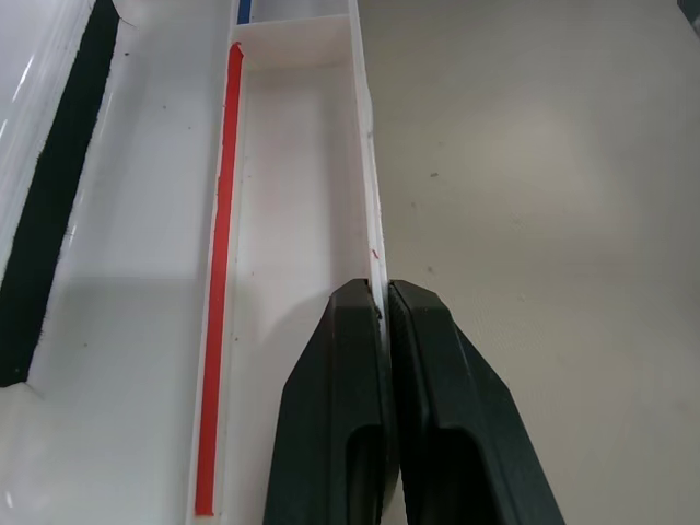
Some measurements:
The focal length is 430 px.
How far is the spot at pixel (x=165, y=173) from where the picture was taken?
12.5 cm
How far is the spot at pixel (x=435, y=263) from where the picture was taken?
11.0 cm
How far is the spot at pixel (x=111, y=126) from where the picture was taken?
13.2 cm
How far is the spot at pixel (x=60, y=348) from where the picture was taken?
10.5 cm
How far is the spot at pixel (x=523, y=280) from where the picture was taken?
11.1 cm
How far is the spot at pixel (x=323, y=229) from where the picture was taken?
11.9 cm
